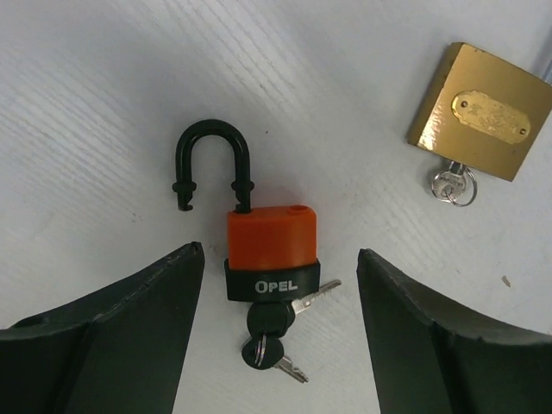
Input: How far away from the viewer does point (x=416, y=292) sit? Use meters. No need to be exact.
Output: 0.09 m
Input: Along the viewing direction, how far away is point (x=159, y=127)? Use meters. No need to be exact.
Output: 0.16 m
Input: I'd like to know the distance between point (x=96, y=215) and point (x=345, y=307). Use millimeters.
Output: 145 mm
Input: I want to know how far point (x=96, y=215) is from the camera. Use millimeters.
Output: 173 mm
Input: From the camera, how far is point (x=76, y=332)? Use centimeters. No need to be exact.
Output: 7 cm
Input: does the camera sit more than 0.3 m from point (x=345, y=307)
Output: no
